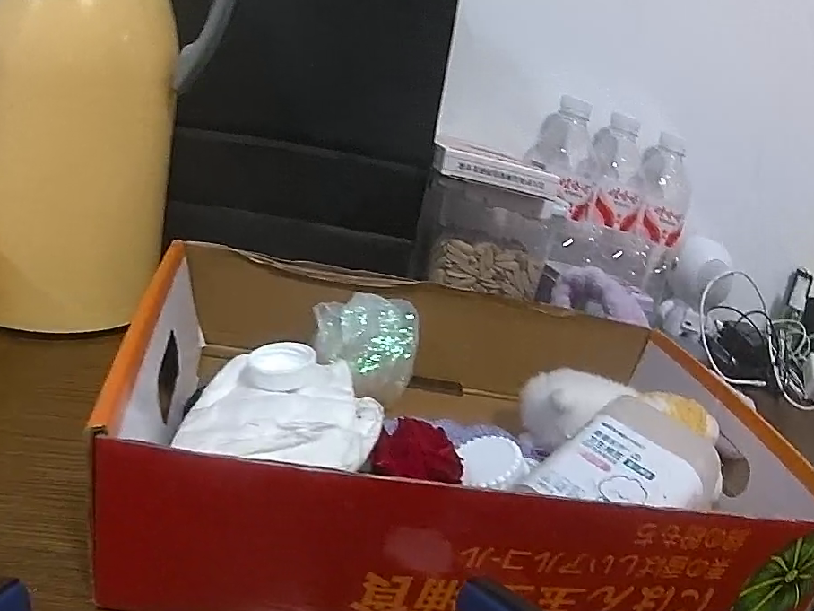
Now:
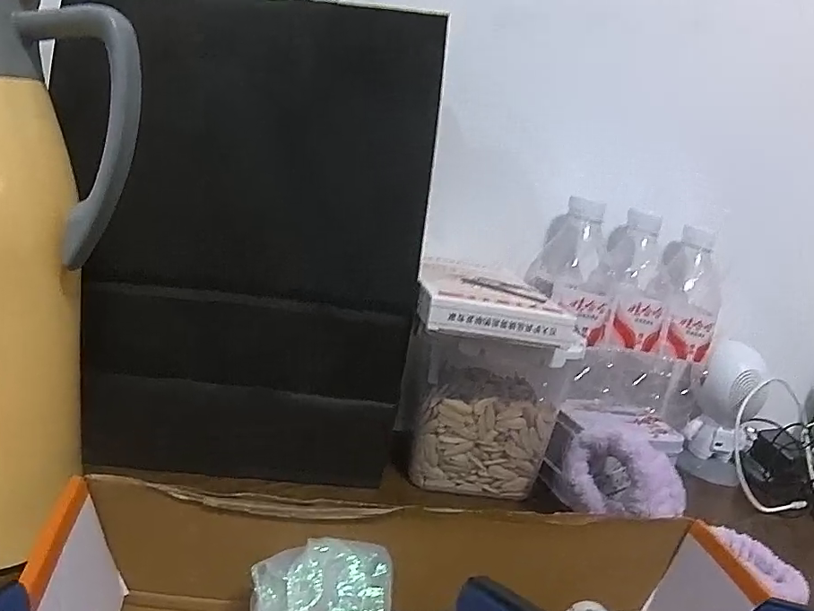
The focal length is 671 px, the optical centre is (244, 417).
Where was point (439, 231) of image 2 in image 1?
[453, 114]
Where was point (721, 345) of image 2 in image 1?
[691, 239]
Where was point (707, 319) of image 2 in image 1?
[678, 211]
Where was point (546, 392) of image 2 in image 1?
[536, 252]
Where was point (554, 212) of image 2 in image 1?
[548, 110]
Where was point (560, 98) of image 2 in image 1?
[557, 17]
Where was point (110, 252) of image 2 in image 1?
[185, 104]
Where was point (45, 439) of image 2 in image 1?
[141, 226]
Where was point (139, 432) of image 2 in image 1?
hidden
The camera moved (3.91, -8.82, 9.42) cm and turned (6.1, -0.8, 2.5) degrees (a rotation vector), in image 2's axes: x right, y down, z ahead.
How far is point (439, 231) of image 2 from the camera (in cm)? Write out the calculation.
Same point in image 1: (453, 114)
Lens distortion: too large to triangulate
Depth by eye ≈ 53.2 cm
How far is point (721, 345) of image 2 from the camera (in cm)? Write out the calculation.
Same point in image 1: (691, 239)
Lens distortion: too large to triangulate
Depth by eye ≈ 53.7 cm
